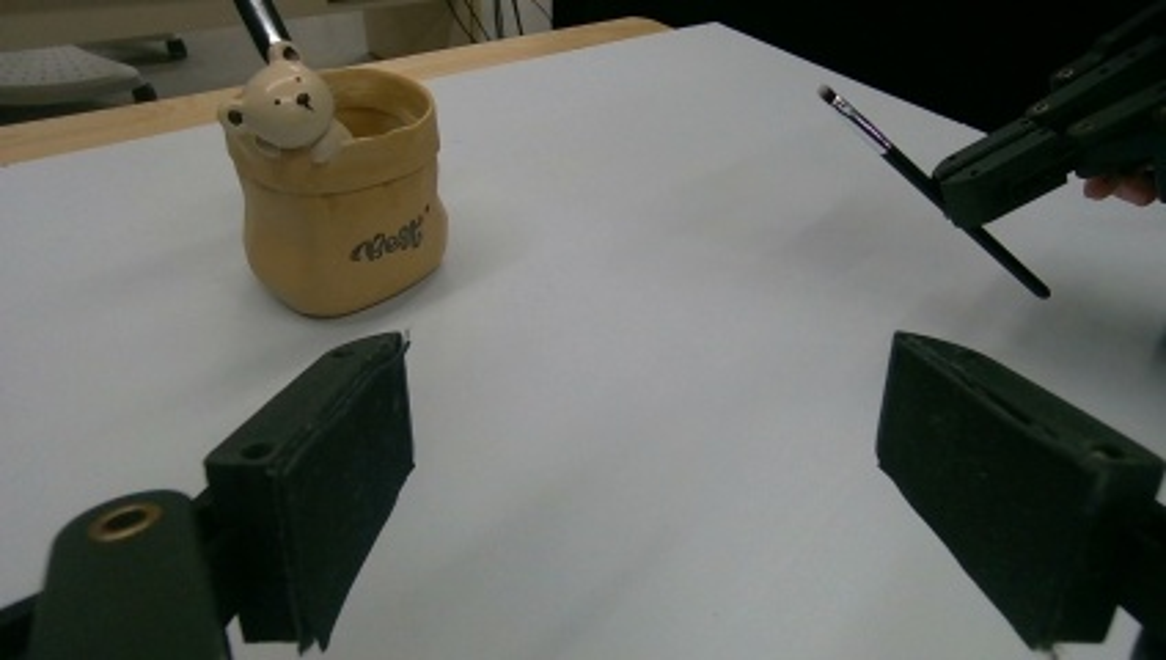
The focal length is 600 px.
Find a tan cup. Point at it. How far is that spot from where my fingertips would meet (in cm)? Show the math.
Where the fingertips would meet: pixel (634, 368), depth ≈ 11.4 cm
Tan cup: pixel (345, 224), depth ≈ 22.7 cm
Ahead = object depth - fingertip depth = 22.7 - 11.4 = 11.3 cm
Right of the fingertips ≈ -10.1 cm
Down from the fingertips ≈ -4.8 cm
Total distance = sqrt(ahead^2 + right^2 + down^2) = sqrt(11.3^2 + (-10.1)^2 + (-4.8)^2) = 15.9 cm
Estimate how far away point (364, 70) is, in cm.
25.6
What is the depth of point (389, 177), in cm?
22.8
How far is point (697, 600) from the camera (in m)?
0.185
